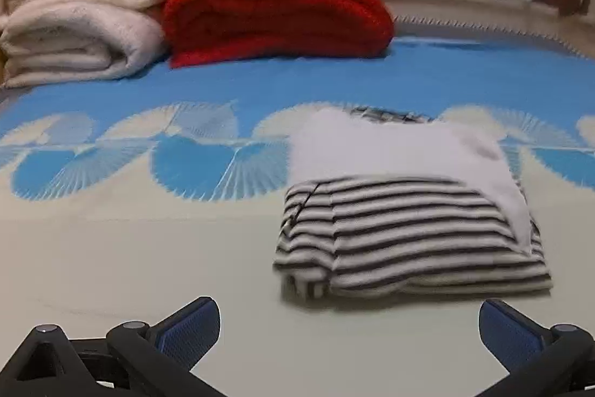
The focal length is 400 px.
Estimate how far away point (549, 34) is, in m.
1.420
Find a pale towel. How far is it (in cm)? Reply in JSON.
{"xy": [64, 41], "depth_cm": 81.2}
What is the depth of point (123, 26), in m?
0.811
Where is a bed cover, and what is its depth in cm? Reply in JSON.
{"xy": [91, 207], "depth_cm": 46.1}
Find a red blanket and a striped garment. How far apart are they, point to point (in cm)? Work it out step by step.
Red blanket: pixel (229, 10), depth ≈ 85.0 cm
Striped garment: pixel (361, 237), depth ≈ 35.4 cm
Difference across the image ≈ 57.9 cm
Depth difference = 85.0 − 35.4 = 49.6 cm
Distance = √(difference across the image² + depth difference²) = √(57.9² + 49.6²) = 76.2 cm
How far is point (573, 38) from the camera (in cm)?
135.4
